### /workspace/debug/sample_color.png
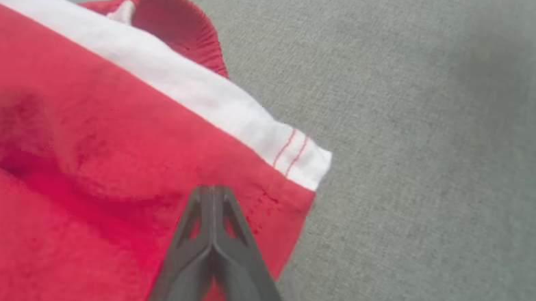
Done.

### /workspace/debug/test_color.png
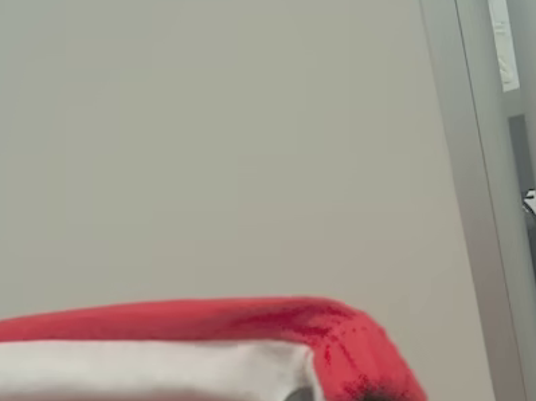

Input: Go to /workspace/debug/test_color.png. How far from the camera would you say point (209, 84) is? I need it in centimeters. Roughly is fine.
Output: 39
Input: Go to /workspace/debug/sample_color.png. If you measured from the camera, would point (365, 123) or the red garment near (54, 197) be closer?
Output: red garment near (54, 197)
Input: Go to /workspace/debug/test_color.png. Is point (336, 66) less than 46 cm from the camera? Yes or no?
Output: yes
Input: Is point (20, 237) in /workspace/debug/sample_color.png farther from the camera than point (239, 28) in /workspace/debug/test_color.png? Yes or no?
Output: no
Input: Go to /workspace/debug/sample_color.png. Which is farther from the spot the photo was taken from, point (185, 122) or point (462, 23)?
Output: point (462, 23)
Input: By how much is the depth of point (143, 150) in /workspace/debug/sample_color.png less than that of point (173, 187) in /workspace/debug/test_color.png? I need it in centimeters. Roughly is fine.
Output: 29
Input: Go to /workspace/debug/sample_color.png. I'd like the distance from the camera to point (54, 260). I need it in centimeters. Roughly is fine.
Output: 9
